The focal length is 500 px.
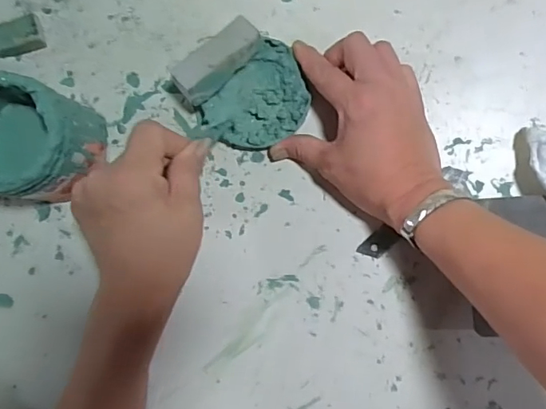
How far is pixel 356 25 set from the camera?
38.8cm

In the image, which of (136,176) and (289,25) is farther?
(289,25)

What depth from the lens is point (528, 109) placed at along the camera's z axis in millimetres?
368

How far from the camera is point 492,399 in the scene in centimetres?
36.8

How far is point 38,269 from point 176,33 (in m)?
0.221

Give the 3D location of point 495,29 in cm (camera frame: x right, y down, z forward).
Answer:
(16.9, -13.2, 37.3)

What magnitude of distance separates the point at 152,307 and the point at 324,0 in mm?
262

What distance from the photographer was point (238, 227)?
401 millimetres

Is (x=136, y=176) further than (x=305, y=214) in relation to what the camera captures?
No

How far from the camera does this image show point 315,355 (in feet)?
1.277

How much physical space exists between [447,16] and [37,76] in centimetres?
32.8

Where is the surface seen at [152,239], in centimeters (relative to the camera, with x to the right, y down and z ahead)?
(-7.0, 2.1, 29.8)

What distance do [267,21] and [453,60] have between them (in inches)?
5.79

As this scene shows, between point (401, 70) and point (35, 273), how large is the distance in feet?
1.077

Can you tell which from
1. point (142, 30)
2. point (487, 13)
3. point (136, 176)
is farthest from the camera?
point (142, 30)

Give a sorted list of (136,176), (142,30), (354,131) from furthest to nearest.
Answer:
(142,30) → (354,131) → (136,176)

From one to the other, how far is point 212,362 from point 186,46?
0.835ft

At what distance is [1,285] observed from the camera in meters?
0.420

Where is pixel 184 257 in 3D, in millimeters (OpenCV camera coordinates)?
(-56, 34, 325)

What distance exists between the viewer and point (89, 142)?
394mm

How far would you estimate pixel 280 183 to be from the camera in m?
0.394

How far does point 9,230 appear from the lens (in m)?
0.425

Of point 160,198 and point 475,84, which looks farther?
point 475,84
